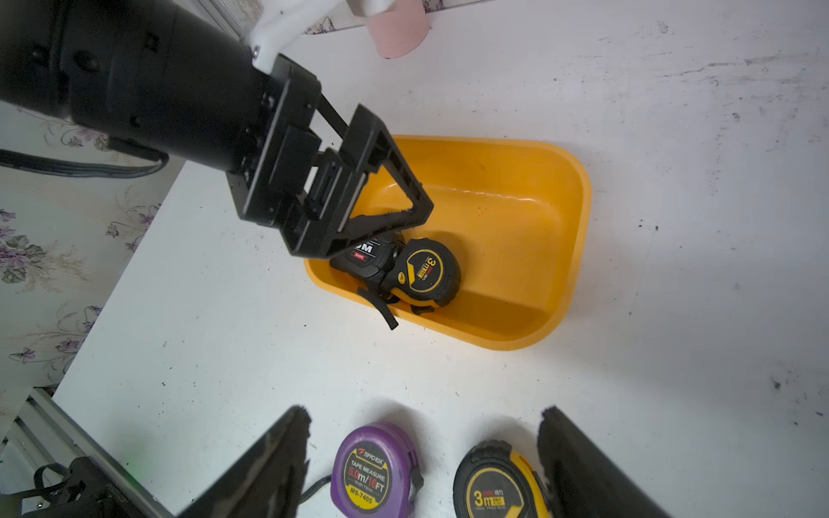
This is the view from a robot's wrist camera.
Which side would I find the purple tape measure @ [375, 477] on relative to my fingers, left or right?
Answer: Left
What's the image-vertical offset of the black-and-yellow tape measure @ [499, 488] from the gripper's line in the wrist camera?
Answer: Down: 12.8 centimetres
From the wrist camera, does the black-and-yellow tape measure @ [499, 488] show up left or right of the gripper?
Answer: Right
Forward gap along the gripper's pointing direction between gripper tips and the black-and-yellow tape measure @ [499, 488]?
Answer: Roughly 4.7 centimetres
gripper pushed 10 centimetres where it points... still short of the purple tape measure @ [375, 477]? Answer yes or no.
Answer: No
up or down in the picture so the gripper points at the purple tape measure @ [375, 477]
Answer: Down
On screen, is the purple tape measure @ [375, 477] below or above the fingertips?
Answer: Below
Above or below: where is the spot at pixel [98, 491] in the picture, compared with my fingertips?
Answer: Below
